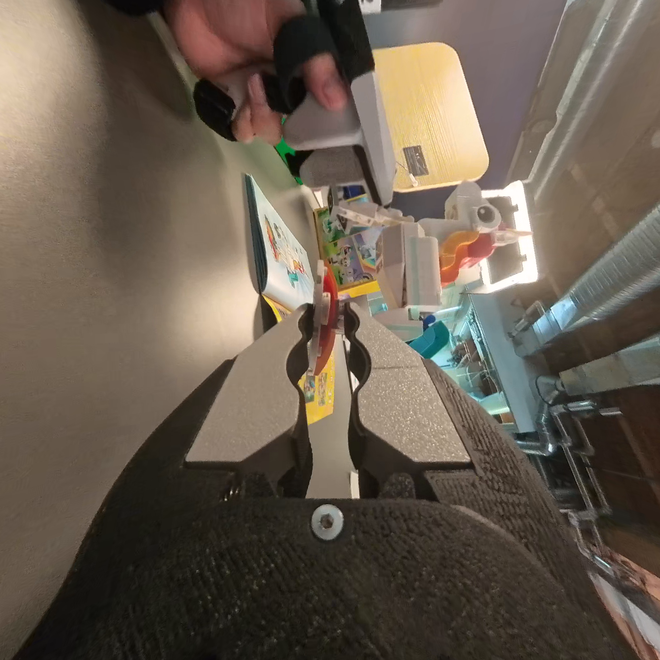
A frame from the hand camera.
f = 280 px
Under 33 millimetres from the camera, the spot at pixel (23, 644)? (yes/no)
No
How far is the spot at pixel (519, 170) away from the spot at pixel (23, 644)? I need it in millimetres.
The vector from the spot at pixel (519, 170) to the spot at pixel (23, 644) has a length of 2399 millimetres.
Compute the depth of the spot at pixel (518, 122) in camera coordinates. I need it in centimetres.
Measured from the camera, the spot at pixel (518, 122) is 156.9 centimetres away.
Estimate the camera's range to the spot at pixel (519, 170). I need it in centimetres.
The distance from the camera to the spot at pixel (519, 170) is 176.9 centimetres.
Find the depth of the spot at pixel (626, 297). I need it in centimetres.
The range from the camera to the spot at pixel (626, 297) is 233.8 centimetres.
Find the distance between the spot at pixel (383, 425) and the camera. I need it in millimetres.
The distance from the camera to the spot at pixel (383, 425) is 72 millimetres.
